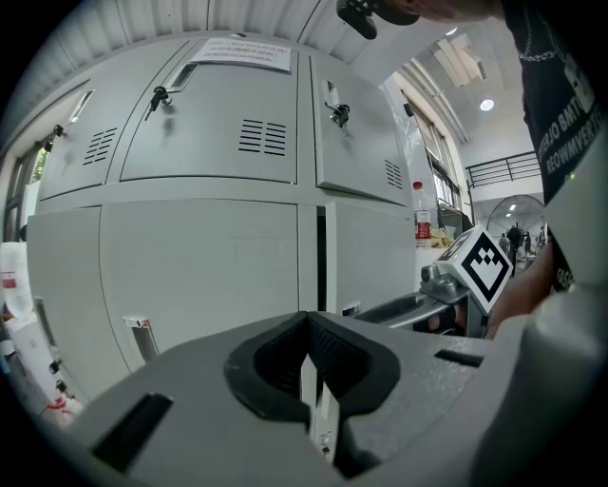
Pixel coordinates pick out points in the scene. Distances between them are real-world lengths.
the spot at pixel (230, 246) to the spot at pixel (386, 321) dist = 20 cm.
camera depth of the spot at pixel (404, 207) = 30 cm.
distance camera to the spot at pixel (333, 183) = 21 cm.
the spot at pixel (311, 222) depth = 20 cm.
